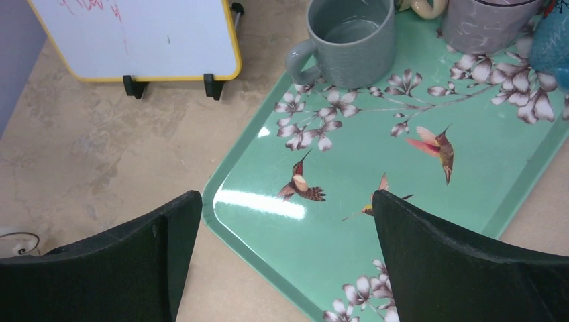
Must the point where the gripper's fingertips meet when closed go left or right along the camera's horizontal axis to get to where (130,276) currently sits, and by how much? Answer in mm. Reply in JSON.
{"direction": "left", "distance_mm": 45}

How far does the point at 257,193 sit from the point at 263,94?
0.463ft

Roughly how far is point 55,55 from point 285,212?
0.57m

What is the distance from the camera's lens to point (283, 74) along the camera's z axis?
395 millimetres

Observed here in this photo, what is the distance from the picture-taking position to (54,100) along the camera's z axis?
538 millimetres

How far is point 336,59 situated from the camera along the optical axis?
1.054 ft

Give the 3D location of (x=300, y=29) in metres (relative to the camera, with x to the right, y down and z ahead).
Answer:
(0.015, -0.198, 0.421)

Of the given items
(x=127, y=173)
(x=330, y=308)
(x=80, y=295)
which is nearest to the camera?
(x=80, y=295)

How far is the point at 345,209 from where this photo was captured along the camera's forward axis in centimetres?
34.5

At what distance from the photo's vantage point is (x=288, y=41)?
42.2cm

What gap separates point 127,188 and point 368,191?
1.177ft

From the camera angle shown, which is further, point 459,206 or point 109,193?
point 109,193

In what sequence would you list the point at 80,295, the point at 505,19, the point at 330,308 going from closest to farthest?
the point at 80,295 → the point at 505,19 → the point at 330,308

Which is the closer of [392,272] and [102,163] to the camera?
[392,272]

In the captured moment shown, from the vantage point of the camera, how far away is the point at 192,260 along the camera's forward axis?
391 millimetres

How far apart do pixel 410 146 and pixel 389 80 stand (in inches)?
3.47

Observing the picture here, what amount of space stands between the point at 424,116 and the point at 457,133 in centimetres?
4.1

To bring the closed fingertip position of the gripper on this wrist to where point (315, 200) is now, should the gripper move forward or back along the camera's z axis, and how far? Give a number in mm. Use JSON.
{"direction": "forward", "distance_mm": 208}

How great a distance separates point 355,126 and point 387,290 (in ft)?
0.63

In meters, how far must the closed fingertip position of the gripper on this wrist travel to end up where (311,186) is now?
0.21

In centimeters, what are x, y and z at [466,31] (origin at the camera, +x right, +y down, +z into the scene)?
(18.8, -14.3, 30.7)

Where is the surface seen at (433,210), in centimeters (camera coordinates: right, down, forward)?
(15.8, 4.9, 31.8)

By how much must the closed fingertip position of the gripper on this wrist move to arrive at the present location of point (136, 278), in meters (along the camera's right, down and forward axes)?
(-0.045, 0.019, -0.063)

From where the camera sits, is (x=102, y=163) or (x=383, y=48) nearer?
(x=383, y=48)

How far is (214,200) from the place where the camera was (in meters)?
0.40

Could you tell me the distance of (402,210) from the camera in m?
0.11

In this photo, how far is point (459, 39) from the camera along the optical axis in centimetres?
32.5
